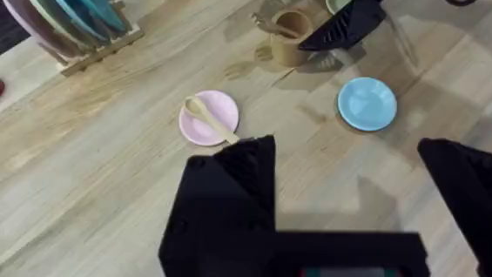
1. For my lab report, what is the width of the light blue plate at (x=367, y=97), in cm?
approx. 7.9 centimeters
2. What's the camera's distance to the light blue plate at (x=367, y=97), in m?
approx. 0.440 meters
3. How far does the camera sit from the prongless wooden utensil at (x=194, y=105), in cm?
approx. 42.4 centimeters
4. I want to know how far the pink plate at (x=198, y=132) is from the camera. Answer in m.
approx. 0.420 meters
